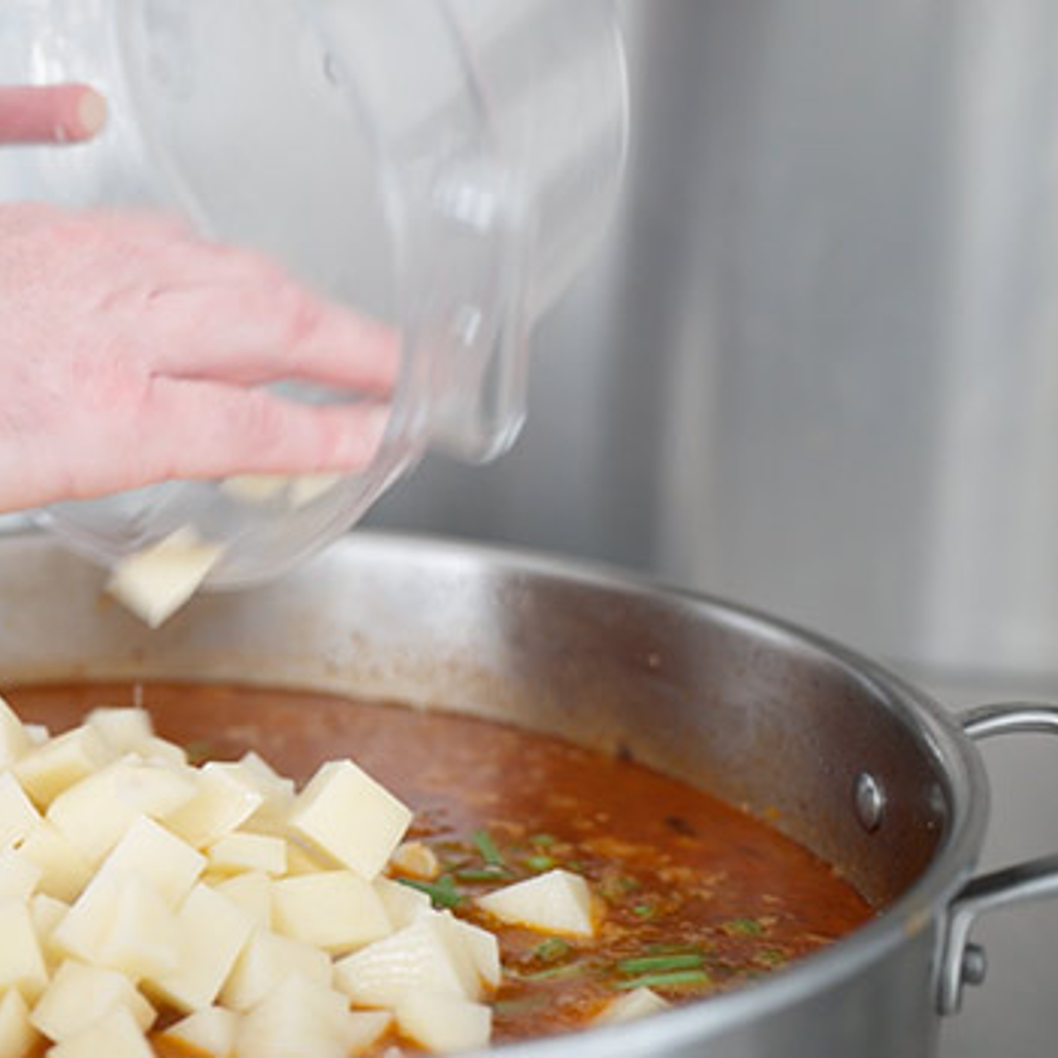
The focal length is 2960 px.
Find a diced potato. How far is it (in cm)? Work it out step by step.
Position in the image: (409, 965)
Edges: (337, 977), (470, 959)
Size in pixels = sqrt((470 - 337)^2 + (977 - 959)^2) = 134 px
Real size: about 2.9 cm
Distance from the camera = focal length * real size / size in pixels = 2960 * 2.9 / 134 = 64.1 cm
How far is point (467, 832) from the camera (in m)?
0.739
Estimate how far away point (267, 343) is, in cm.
62.4
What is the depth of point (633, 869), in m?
0.721
